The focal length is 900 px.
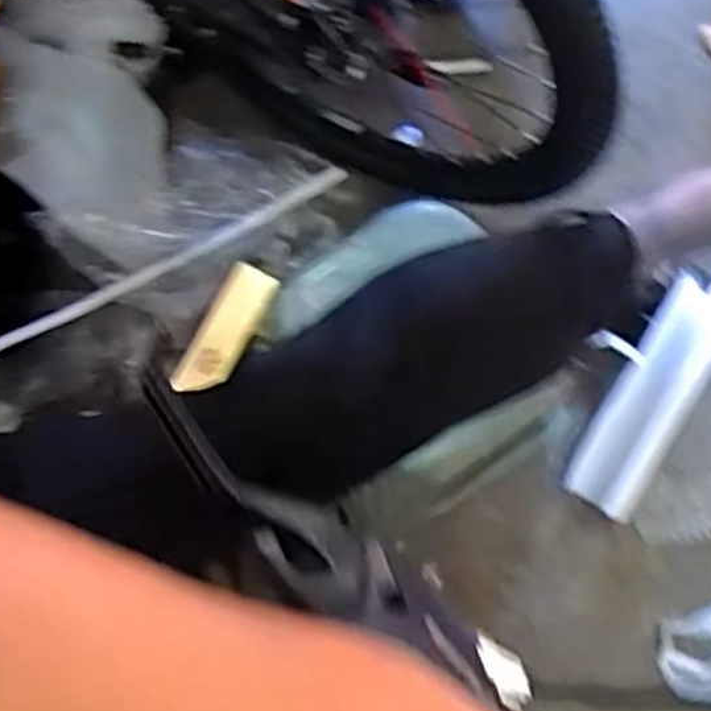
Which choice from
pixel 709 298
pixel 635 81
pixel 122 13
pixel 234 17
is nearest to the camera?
pixel 234 17

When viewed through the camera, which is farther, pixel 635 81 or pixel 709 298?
pixel 635 81

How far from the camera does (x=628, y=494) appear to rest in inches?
36.90

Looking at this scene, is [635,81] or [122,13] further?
[635,81]

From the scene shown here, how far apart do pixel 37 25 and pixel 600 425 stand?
79.5 cm

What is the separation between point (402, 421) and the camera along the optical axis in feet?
2.483

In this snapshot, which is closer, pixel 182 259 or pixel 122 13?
pixel 182 259

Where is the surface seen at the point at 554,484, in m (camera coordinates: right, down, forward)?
(0.219, 0.142, 0.978)

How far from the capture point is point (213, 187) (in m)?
0.979

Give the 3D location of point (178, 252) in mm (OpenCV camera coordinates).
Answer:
(-186, -109, 955)

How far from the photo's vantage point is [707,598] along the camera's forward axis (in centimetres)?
95.1

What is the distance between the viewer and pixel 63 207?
0.969 m

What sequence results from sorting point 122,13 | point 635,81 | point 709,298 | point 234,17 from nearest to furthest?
1. point 234,17
2. point 709,298
3. point 122,13
4. point 635,81

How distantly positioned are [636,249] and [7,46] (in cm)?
71.9

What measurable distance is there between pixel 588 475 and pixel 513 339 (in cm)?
28.1

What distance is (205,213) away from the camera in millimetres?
975

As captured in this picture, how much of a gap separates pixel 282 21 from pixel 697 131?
661 millimetres

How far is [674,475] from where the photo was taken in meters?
0.958

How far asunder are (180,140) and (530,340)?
44.4 centimetres

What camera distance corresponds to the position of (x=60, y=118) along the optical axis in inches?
39.62

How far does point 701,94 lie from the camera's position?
3.886ft

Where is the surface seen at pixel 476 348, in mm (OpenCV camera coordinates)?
(101, -5, 740)

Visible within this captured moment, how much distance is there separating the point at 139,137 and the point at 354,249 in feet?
1.023
